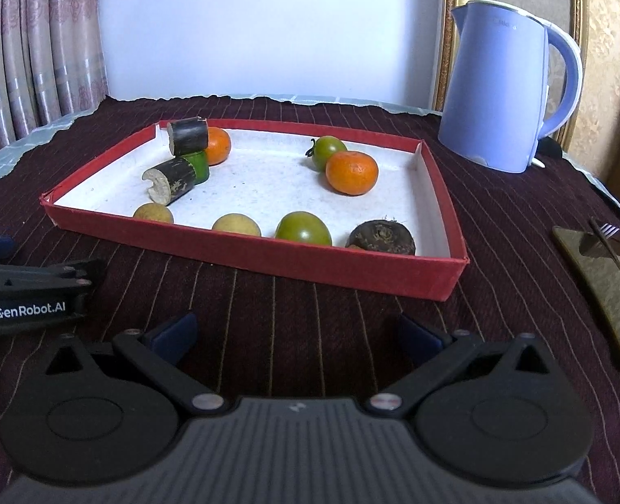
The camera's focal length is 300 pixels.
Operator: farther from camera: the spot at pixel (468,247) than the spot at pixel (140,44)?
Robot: No
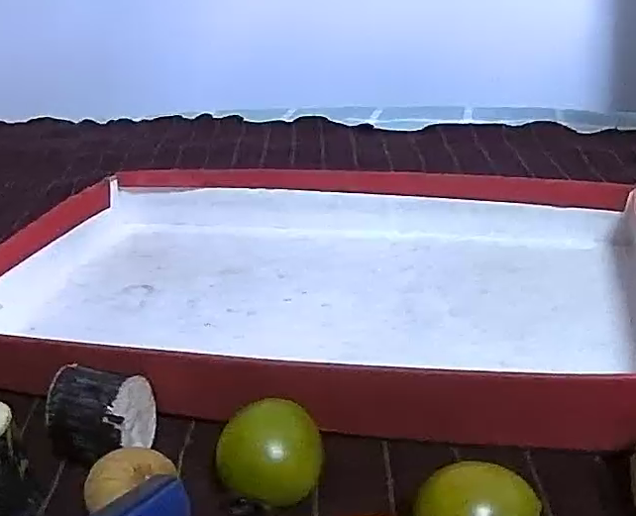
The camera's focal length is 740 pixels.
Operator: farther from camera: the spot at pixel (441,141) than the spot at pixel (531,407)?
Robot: Yes
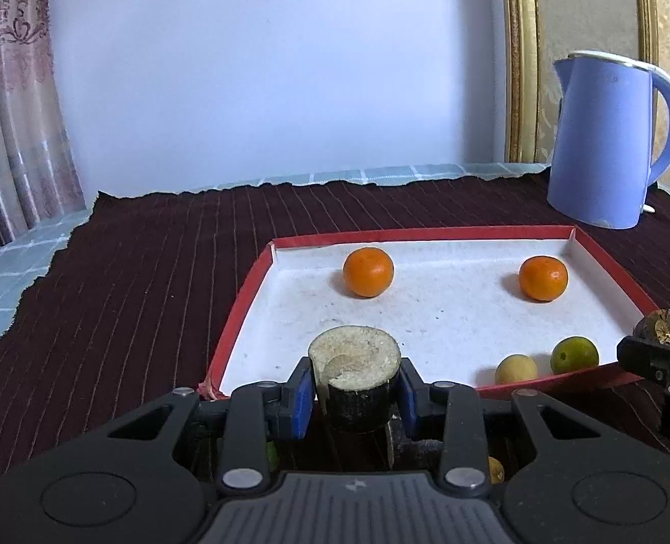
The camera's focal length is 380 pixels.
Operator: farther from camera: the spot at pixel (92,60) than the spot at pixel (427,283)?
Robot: Yes
